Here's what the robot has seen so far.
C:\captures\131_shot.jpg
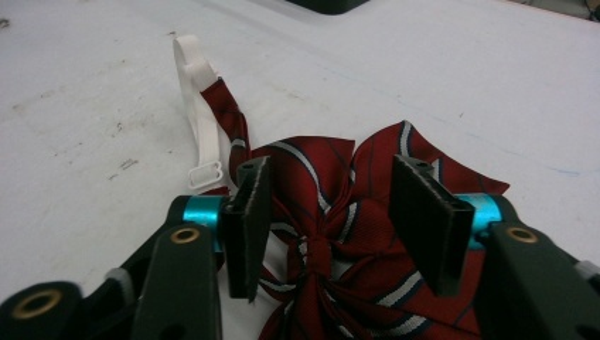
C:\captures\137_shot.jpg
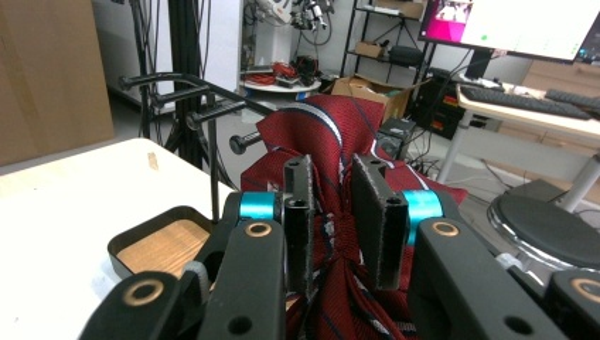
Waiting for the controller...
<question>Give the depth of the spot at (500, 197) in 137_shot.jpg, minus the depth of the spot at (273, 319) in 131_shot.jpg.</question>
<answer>0.891 metres.</answer>
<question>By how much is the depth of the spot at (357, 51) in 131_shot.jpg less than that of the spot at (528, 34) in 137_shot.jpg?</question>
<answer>1.015 metres.</answer>
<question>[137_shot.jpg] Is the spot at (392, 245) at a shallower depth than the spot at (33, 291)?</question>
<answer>Yes.</answer>
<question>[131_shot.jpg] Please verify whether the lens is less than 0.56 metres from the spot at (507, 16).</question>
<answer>Yes.</answer>
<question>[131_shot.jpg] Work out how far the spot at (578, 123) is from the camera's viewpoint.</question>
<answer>0.176 metres.</answer>
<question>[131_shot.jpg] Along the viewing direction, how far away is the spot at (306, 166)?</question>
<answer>0.137 metres.</answer>
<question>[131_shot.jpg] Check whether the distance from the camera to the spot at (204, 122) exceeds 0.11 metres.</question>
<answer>Yes.</answer>
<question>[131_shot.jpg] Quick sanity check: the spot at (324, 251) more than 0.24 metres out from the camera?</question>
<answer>No.</answer>
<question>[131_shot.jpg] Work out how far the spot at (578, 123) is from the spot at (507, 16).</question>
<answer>0.147 metres.</answer>
